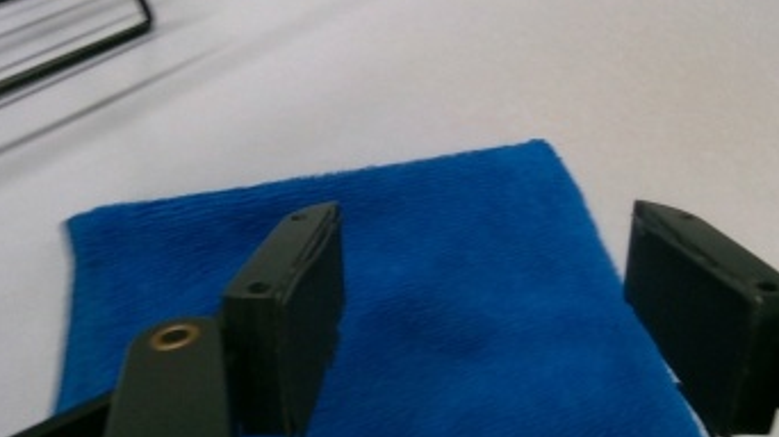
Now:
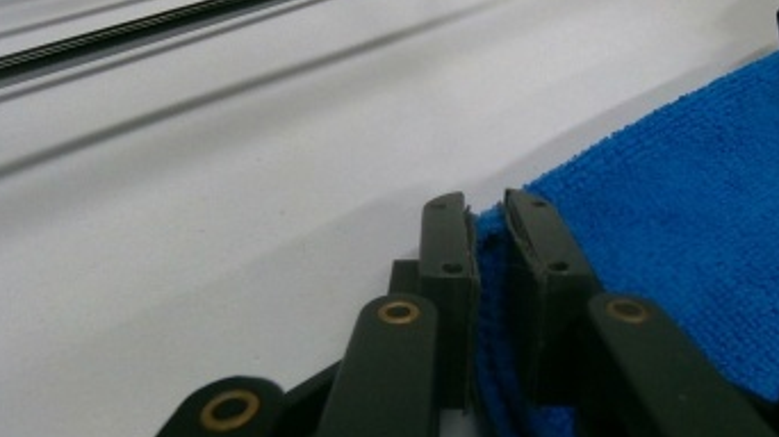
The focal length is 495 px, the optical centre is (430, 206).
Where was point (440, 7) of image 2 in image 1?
[153, 69]
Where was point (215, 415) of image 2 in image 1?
on the gripper
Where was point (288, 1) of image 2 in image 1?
[28, 87]
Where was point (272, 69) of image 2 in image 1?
[9, 140]
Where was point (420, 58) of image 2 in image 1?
[130, 110]
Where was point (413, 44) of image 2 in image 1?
[126, 101]
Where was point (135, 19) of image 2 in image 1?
out of view
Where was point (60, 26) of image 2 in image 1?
out of view
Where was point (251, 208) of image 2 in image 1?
out of view
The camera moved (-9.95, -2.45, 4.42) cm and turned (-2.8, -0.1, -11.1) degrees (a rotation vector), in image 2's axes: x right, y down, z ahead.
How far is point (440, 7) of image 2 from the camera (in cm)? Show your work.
Match in image 1: (153, 69)
Lens distortion: small
With the camera's turn undone = (153, 69) rotated by (2.8, 0.1, 11.1) degrees = (184, -9)
Shift in x = 184 - 440 = -256 px
Pixels from centre = 184 - 430 = -246 px
Depth = (focal length * move right - pixels from centre * move ahead) / shift = (495 * (-9.95) - (-246) * 4.42) / (-256) = (-4925.25 - (-1087.32)) / (-256) = -3837.93 / (-256) = 15.0 cm
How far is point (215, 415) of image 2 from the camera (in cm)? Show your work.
Match in image 1: it moves with the camera, so can't triangulate
Estimated depth ≈ 5.6 cm
